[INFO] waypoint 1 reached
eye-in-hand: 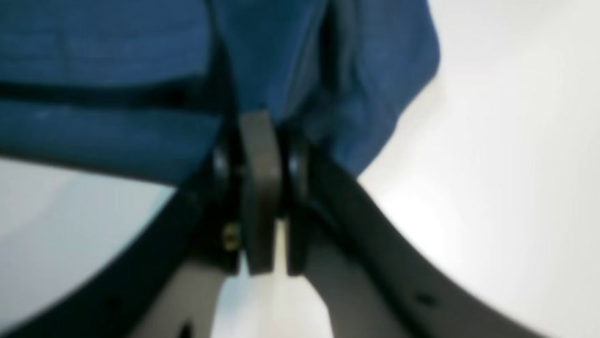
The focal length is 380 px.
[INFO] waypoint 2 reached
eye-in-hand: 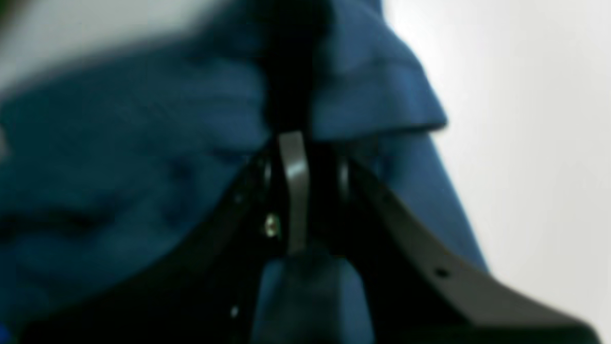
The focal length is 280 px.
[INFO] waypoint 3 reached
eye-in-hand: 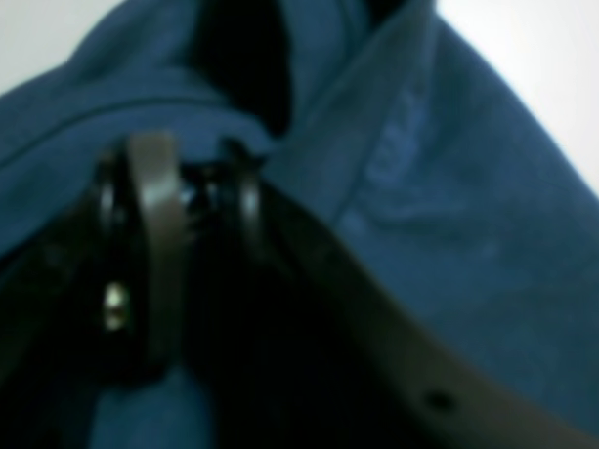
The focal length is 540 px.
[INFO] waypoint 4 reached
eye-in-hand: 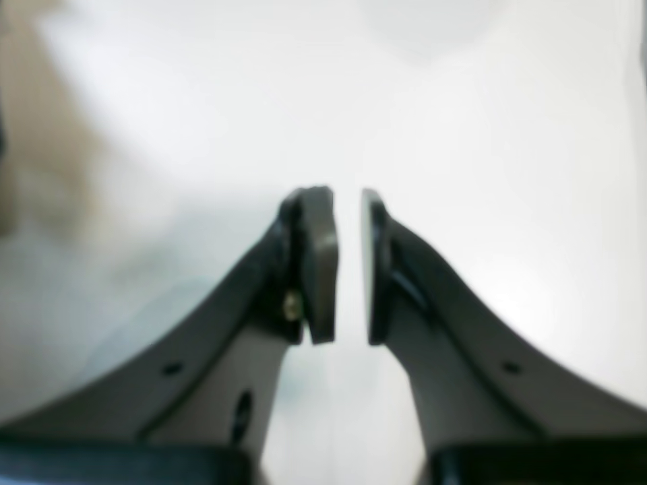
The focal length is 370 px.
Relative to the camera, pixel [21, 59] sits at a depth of 0.16 m.
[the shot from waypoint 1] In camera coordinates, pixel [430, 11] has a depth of 0.13 m.
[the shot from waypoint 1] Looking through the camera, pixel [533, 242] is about 0.15 m away.
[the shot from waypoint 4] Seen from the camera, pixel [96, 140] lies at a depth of 0.16 m.
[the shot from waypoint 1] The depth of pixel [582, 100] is 0.15 m.
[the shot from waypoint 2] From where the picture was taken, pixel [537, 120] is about 0.16 m away.
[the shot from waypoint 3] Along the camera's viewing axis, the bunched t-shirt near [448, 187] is 0.15 m out.
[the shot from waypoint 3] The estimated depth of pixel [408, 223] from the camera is 0.14 m.
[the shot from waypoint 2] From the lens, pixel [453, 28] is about 0.15 m away.
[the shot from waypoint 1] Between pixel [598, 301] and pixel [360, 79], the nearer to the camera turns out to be pixel [360, 79].
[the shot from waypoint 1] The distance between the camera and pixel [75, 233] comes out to 0.10 m.
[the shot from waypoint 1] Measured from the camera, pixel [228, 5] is 0.11 m away.
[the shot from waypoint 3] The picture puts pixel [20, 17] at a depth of 0.16 m.
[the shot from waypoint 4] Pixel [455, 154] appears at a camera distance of 0.16 m.
